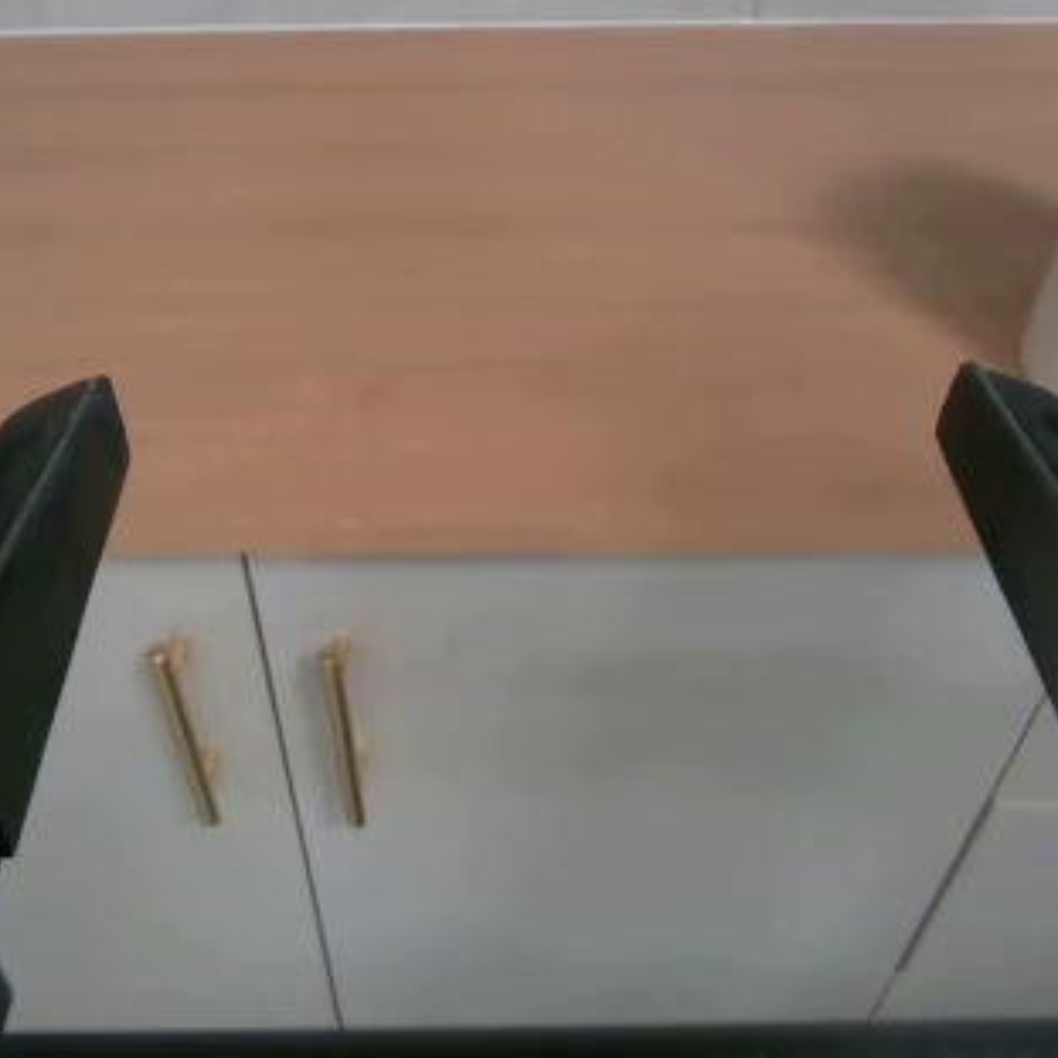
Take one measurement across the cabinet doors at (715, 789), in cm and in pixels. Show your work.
True size ≈ 39.2 cm
Edge pixels: (299, 794), (986, 787)
Apparent size = √((986 - 299)² + (794 - 787)²) = 687 px
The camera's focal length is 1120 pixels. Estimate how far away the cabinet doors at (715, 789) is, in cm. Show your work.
Distance = focal length · true size / apparent size = 1120 · 39.2 / 687 = 63.9 cm
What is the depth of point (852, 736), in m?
0.588
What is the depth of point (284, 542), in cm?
47.0
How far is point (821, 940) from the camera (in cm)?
77.2
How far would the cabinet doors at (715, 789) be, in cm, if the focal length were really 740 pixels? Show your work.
Distance = focal length · true size / apparent size = 740 · 39.2 / 687 = 42.2 cm
